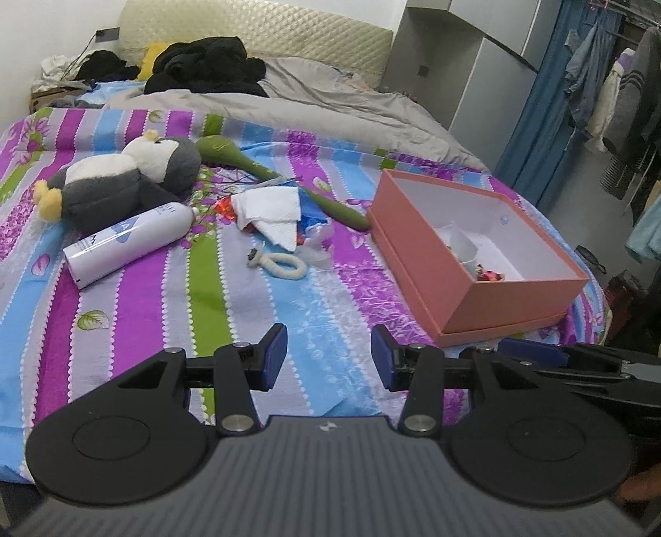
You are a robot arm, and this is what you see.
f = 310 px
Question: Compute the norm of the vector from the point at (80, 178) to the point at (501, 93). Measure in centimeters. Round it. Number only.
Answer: 252

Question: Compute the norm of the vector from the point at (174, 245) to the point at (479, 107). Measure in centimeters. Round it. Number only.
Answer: 225

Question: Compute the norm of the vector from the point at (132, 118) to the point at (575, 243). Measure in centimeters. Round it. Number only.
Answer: 279

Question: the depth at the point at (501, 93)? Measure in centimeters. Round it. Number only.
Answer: 184

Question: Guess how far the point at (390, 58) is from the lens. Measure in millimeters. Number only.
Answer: 1892

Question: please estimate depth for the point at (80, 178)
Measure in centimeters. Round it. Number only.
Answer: 34

